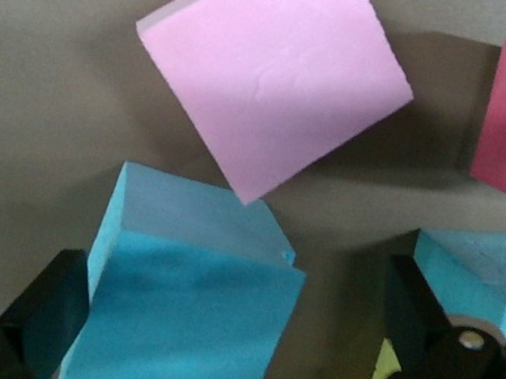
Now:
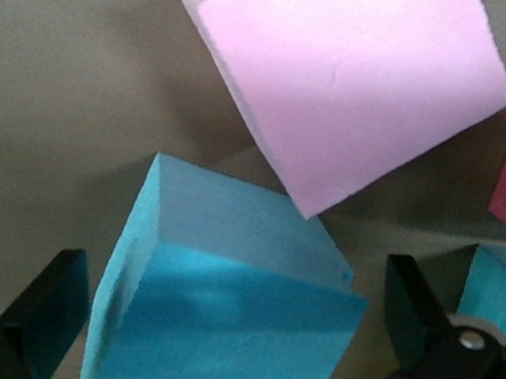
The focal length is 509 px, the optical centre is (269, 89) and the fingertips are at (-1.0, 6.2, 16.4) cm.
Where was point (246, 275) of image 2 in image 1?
[197, 255]
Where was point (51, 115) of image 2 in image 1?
[30, 133]
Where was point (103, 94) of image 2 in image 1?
[75, 113]
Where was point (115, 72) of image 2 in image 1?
[84, 93]
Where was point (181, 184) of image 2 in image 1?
[144, 187]
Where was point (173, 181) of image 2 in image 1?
[138, 184]
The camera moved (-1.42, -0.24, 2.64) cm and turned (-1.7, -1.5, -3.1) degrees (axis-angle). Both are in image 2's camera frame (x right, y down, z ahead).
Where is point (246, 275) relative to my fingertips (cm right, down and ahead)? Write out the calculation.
Same point in image 1: (197, 255)
Lens distortion: small
Without the rotation = (197, 255) rotated by (1.7, 1.5, 3.1) degrees = (203, 234)
Parallax in x = 203 − 246 = -43 px
Pixels from centre = 203 − 269 = -66 px
Depth = (focal length × move right − pixels from centre × move ahead) ÷ parallax = (509 × (-1.42) − (-66) × 2.64) ÷ (-43) = (-722.78 − (-174.24)) ÷ (-43) = -548.54 ÷ (-43) = 12.8 cm
Right of the camera = (x − centre x) × depth ÷ focal length = (246 − 269) × 12.8 ÷ 509 = -0.6 cm
Down from the camera = (y − centre y) × depth ÷ focal length = (275 − 89) × 12.8 ÷ 509 = 4.7 cm
Offset = (right, down, depth) − fingertips = (-0.6, 4.7, 12.8) − (-1.0, 6.2, 16.4) = (0.4, -1.5, -3.6) cm
Would the fingertips close on that exact spot? no
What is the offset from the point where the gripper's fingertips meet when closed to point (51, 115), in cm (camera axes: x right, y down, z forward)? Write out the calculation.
Same point in image 1: (30, 133)
Lens distortion: small
Without the rotation = (30, 133) rotated by (1.7, 1.5, 3.1) degrees = (45, 105)
Parallax in y = 105 − 115 = -10 px
Pixels from centre = 105 − 89 = 16 px
Depth = (focal length × move down − pixels from centre × move ahead) ÷ parallax = (509 × (-0.24) − 16 × 2.64) ÷ (-10) = (-122.16 − 42.24) ÷ (-10) = -164.4 ÷ (-10) = 16.4 cm
Right of the camera = (x − centre x) × depth ÷ focal length = (51 − 269) × 16.4 ÷ 509 = -7.0 cm
Down from the camera = (y − centre y) × depth ÷ focal length = (115 − 89) × 16.4 ÷ 509 = 0.8 cm
Offset = (right, down, depth) − fingertips = (-7.0, 0.8, 16.4) − (-1.0, 6.2, 16.4) = (-6.0, -5.4, 0.0) cm
Would the fingertips close on that exact spot? no
